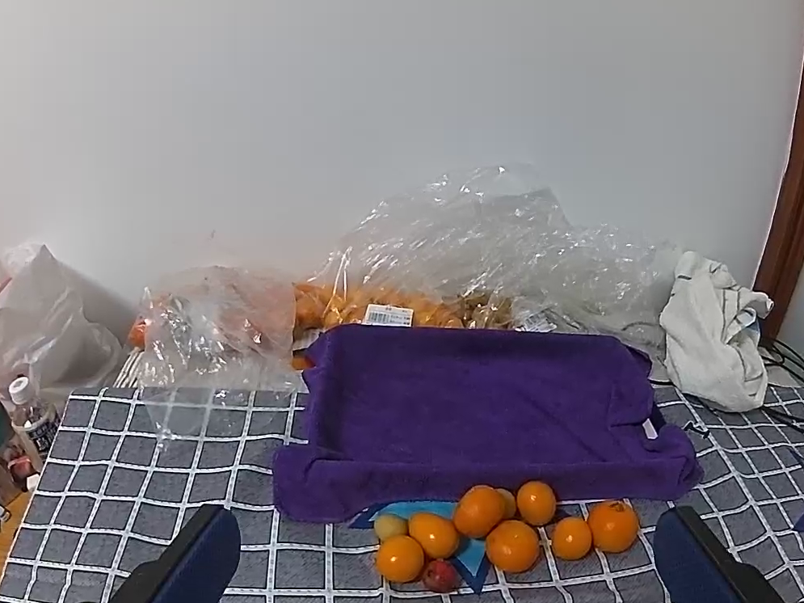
Prompt: How wide is the orange, for grasping purposes? Reply in plain English.
Response: Somewhere near 0.040 metres.

Prompt: How far do you reckon the orange at (511, 544) is from the purple towel-lined tray at (473, 405)? Reply in plain English.
Response: It's about 0.184 metres.

Prompt: what is distance of the purple towel-lined tray to the camera
Reply in plain English.
Response: That's 0.502 metres.

